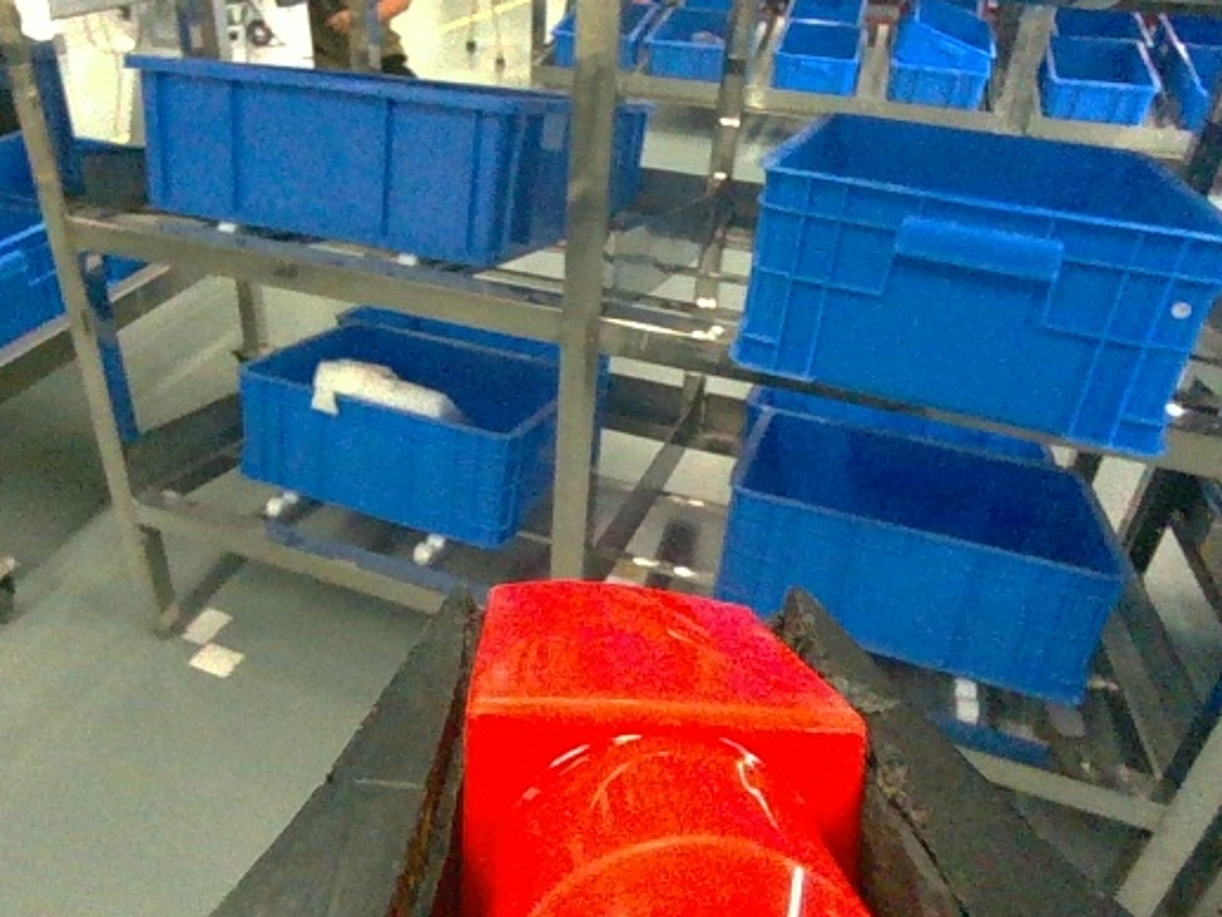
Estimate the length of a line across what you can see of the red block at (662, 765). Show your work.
True size: about 3.3 cm
Edges: (462, 765), (866, 765)
Apparent size = 866 - 462 = 404 px
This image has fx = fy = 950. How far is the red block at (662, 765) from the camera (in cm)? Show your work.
Distance from the camera = focal length * true size / apparent size = 950 * 3.3 / 404 = 7.8 cm
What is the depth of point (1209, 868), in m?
1.050
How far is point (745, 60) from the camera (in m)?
1.391
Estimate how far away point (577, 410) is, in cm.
96.8
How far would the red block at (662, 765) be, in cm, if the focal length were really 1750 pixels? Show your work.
Distance from the camera = focal length * true size / apparent size = 1750 * 3.3 / 404 = 14.3 cm
